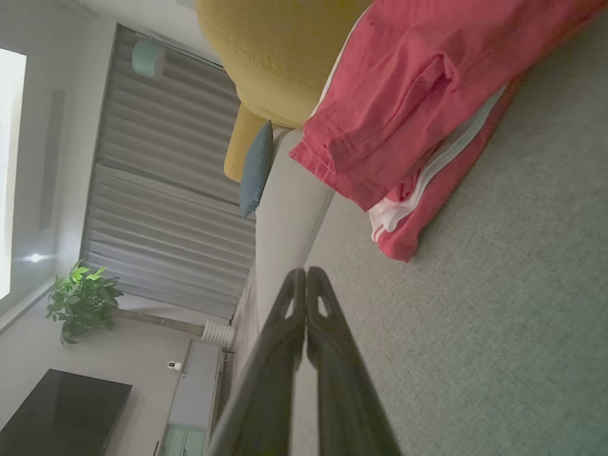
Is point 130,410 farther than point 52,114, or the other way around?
point 52,114

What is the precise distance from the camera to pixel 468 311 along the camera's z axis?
0.535ft

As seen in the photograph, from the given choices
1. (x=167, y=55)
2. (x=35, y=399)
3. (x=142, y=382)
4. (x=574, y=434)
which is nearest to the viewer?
(x=574, y=434)

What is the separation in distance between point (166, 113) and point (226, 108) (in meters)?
0.648

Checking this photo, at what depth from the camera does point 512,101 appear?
18.0 centimetres

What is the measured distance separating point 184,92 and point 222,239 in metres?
1.711

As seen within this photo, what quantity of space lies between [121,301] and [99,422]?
5.778ft

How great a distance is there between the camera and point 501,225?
0.529 ft

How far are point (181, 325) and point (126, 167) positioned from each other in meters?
1.914

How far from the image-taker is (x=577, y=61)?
0.496 ft

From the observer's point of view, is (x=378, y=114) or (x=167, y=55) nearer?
(x=378, y=114)

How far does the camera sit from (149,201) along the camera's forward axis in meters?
3.737

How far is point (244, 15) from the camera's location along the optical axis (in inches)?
19.21

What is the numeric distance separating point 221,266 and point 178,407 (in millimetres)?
1950

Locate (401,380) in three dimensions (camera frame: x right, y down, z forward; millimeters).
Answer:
(61, 95, 188)

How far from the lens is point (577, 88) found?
0.147m

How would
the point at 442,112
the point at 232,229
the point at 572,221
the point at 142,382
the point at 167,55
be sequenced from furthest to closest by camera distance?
the point at 232,229
the point at 167,55
the point at 142,382
the point at 442,112
the point at 572,221

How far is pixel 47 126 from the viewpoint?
9.766ft

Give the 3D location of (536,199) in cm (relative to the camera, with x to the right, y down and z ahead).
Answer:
(11.2, -1.4, 14.9)

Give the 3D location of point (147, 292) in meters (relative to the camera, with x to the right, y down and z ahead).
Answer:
(-2.075, 0.860, 4.059)

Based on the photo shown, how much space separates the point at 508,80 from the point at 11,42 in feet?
11.130

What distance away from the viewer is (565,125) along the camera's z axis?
0.148 m

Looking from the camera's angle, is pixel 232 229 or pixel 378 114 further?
pixel 232 229
